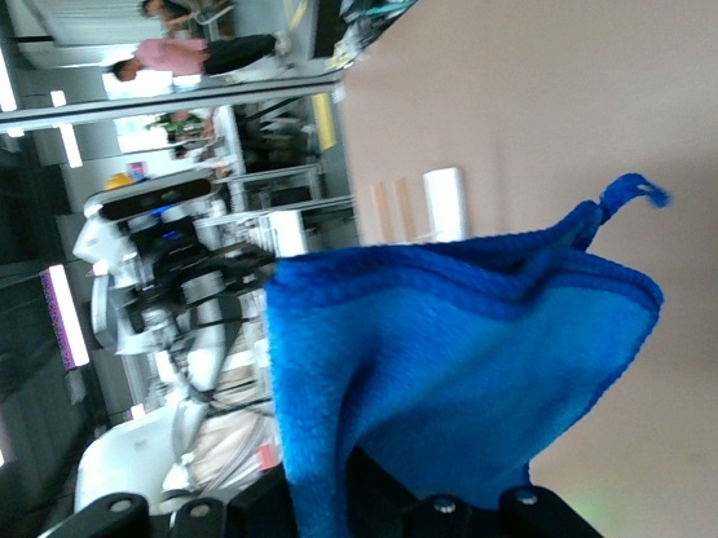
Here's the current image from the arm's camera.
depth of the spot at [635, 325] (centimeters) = 14.5
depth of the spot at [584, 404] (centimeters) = 14.9
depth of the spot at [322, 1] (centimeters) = 112.4
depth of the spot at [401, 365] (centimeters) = 12.6
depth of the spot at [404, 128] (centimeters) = 109.5
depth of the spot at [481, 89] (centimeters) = 80.1
